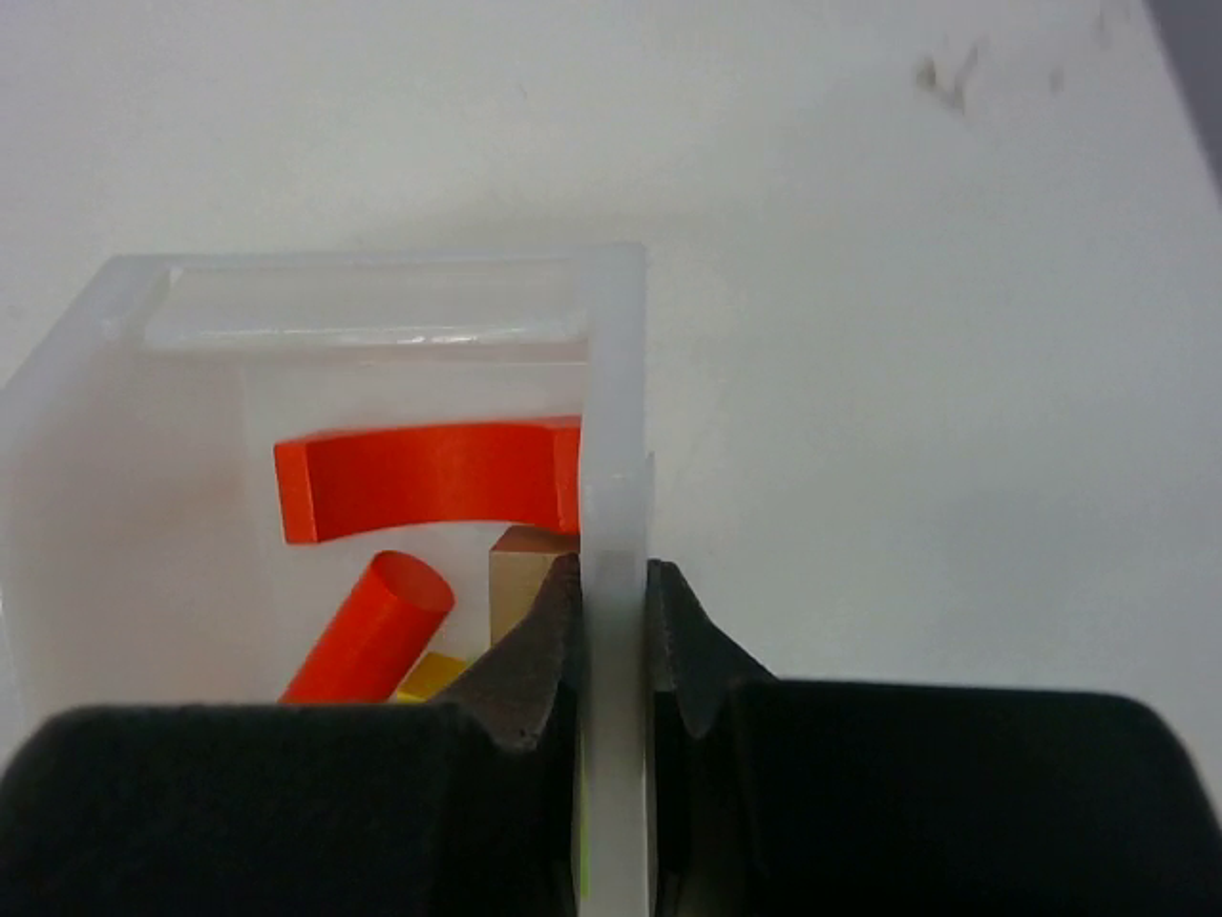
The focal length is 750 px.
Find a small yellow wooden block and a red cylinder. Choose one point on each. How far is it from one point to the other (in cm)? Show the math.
Small yellow wooden block: at (434, 669), depth ~ 22.2 cm
Red cylinder: at (401, 600), depth ~ 20.8 cm
Difference across the image ~ 2.3 cm
Depth difference = 22.2 - 20.8 = 1.4 cm
Distance = sqrt(difference across the image**2 + depth difference**2) = sqrt(2.3**2 + 1.4**2) = 2.7 cm
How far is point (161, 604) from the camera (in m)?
0.202
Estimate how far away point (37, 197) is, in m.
0.253
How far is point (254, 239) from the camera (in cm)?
26.0
